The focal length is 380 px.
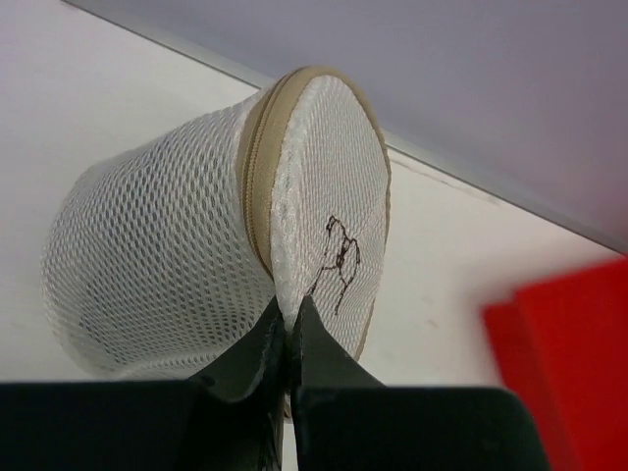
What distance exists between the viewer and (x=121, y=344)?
6.67 inches

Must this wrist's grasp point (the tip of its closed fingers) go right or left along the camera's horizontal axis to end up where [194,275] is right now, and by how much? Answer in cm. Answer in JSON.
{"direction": "left", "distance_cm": 3.9}

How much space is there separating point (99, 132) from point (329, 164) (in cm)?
31.7

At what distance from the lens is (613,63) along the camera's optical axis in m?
0.37

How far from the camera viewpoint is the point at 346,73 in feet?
1.45

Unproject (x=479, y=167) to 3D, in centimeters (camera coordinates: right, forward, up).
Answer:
(23.1, 55.4, 10.4)

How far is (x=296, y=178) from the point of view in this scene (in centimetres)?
12.1

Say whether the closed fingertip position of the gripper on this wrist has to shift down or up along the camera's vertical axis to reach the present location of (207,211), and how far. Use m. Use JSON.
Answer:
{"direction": "up", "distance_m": 0.034}

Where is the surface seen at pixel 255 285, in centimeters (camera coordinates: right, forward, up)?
(-2.3, 13.6, -1.6)

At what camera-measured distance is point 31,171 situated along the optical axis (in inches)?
13.04

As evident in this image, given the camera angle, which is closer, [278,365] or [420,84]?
[278,365]

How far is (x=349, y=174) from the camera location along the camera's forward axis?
16.4 cm

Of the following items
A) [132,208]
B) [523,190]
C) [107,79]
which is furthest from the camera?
[523,190]

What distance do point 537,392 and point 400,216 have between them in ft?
0.80

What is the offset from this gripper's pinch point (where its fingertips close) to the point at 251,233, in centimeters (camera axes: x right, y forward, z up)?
(-1.4, -2.3, 2.6)

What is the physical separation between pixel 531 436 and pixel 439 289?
0.47 meters

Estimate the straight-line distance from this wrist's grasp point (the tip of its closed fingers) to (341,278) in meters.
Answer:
0.03

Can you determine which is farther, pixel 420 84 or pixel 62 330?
pixel 420 84

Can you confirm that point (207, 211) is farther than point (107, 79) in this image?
No

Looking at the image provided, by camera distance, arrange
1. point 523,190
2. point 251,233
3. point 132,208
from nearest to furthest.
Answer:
1. point 251,233
2. point 132,208
3. point 523,190

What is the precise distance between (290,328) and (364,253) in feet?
0.27

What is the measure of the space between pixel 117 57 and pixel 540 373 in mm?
550

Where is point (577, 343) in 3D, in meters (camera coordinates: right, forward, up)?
(0.374, 0.551, -0.153)

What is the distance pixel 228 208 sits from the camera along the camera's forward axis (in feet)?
0.42

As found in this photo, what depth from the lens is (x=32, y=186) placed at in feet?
1.08

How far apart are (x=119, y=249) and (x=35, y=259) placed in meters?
0.23

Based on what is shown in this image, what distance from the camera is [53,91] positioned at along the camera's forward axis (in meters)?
0.36
